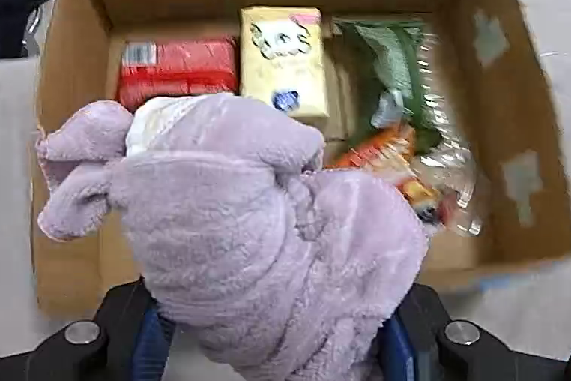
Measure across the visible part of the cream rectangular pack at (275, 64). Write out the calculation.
Real span ≈ 6.1 cm
Edges: (241, 64), (323, 64)
Span in the image = 323 − 241 = 82 px
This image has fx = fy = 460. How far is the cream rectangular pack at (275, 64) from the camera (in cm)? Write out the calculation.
Distance from the camera = focal length × real span ÷ span in the image = 460 × 6.1 ÷ 82 = 34.2 cm
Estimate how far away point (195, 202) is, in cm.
8.2
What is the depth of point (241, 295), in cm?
8.1
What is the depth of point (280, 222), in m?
0.085
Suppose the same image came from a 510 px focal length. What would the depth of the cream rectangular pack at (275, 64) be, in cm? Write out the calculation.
Distance from the camera = focal length × real span ÷ span in the image = 510 × 6.1 ÷ 82 = 37.9 cm
